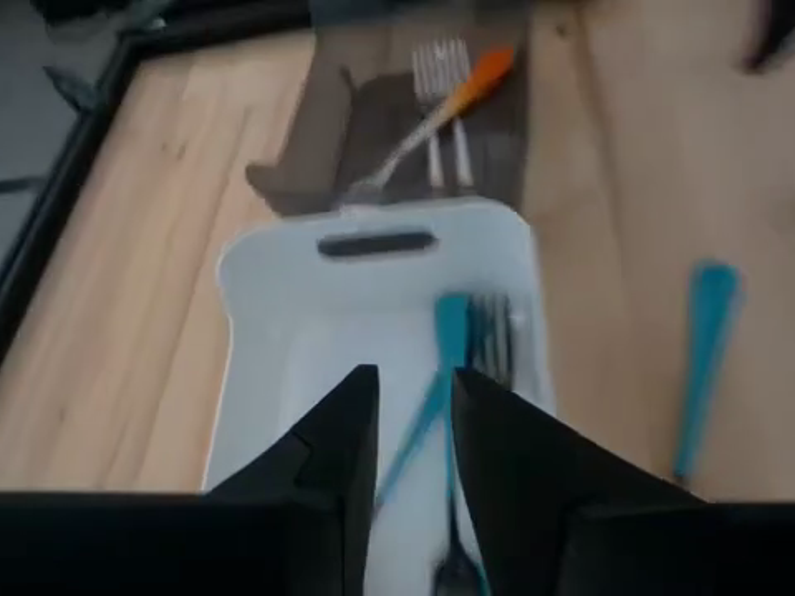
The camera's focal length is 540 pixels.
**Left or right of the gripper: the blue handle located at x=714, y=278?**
right

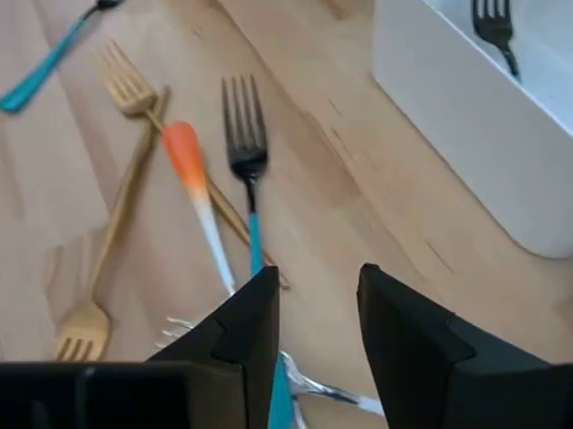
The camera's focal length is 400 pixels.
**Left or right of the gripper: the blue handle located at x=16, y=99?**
left

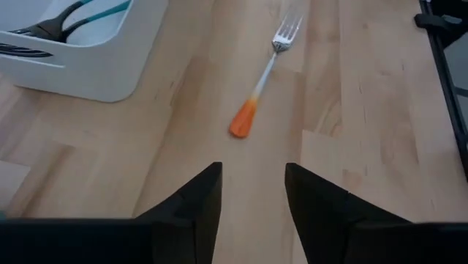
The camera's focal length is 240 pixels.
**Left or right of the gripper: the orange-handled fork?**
right

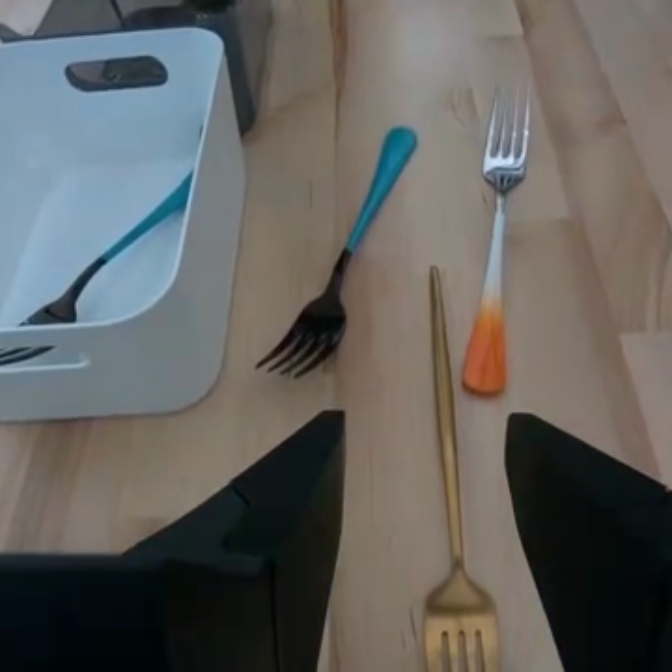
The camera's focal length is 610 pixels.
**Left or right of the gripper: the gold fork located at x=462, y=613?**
right

